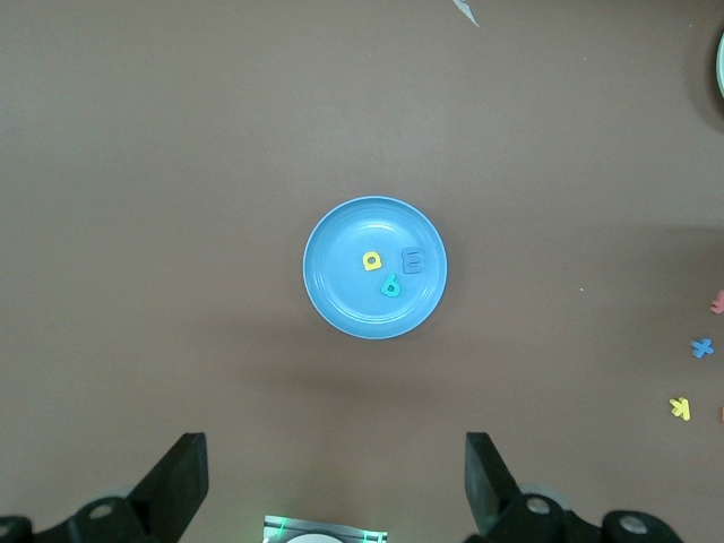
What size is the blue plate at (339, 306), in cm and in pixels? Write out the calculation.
Actual size ≈ 19.8 cm
Opposite edges: (302, 267), (447, 267)
Apparent size = 447 - 302 = 145 px
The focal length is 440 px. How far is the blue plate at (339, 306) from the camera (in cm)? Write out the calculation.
Depth = focal length · actual size / apparent size = 440 · 19.8 / 145 = 60.1 cm
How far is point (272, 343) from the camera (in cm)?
64.7
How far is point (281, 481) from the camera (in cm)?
67.9
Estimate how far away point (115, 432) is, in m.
0.675
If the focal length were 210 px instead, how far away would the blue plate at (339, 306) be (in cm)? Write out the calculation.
Depth = focal length · actual size / apparent size = 210 · 19.8 / 145 = 28.7 cm
